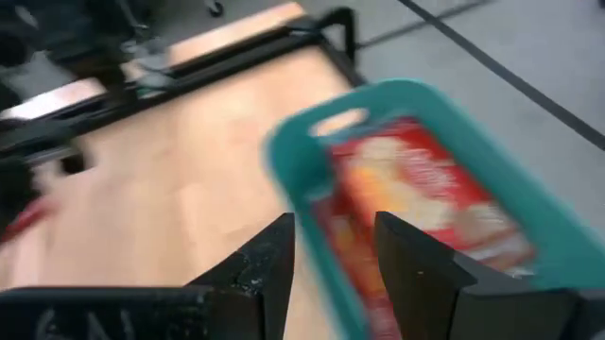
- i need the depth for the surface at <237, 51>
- 22.2 in
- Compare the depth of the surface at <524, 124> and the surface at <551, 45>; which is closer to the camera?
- the surface at <524, 124>
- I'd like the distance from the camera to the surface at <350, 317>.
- 10.8 in
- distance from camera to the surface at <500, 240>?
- 9.3 in
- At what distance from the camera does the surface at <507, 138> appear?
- 49.9 in
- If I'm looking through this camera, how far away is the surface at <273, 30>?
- 22.5 in
